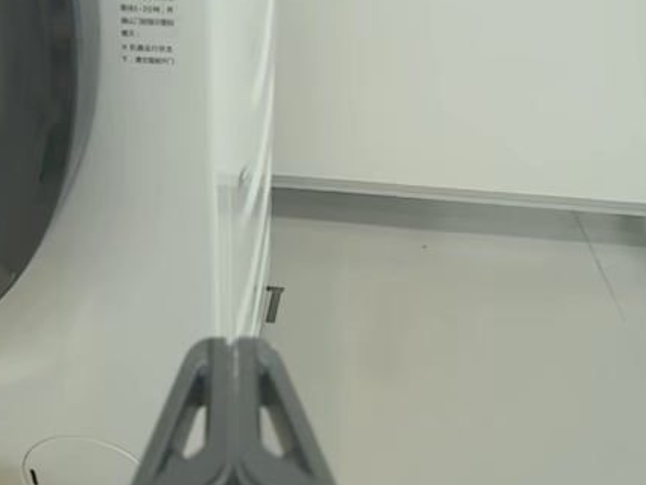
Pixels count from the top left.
Range to the surface at [319, 193]? Use cm. Format: JSON
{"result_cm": 120.7}
What depth does the camera see the surface at [610, 181] at? Use cm. Format: JSON
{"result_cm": 105.6}
Estimate how far from the lens the surface at [452, 15] is. Use cm. Format: JSON
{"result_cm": 96.4}
I'd like to know how much farther the surface at [342, 245] is than the surface at [70, 12] from where the camera is. Use cm. Format: JSON
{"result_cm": 74.5}
